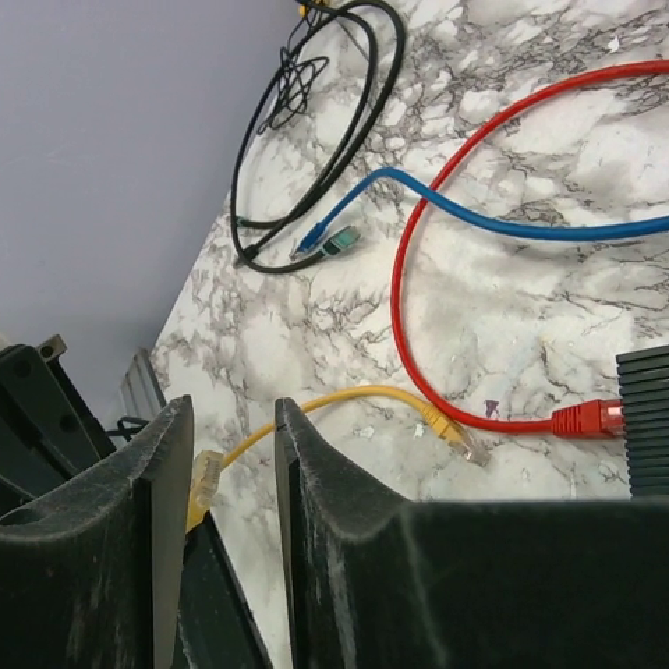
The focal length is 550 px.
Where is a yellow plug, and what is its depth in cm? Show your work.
Pixel: (442, 425)
Edges: (422, 408), (486, 463)
Size in pixels = √((486 - 422)² + (463 - 408)²) = 84 px
Actual size ≈ 4.5 cm
Distance = focal length × actual size / size in pixels = 550 × 4.5 / 84 = 29.5 cm
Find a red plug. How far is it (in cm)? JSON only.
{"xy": [598, 417], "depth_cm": 20.5}
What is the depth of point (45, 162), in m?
0.674
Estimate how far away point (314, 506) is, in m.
0.075
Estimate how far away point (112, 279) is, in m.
0.753
